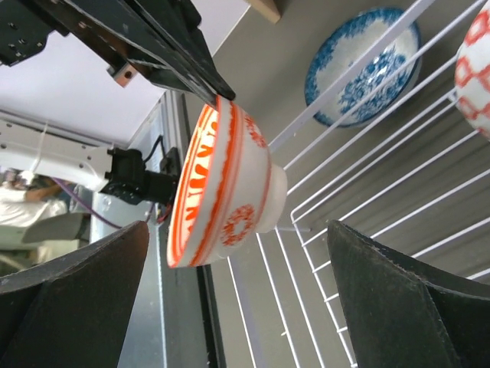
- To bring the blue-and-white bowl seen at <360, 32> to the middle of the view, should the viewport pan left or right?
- right
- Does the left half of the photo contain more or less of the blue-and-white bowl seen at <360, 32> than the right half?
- less
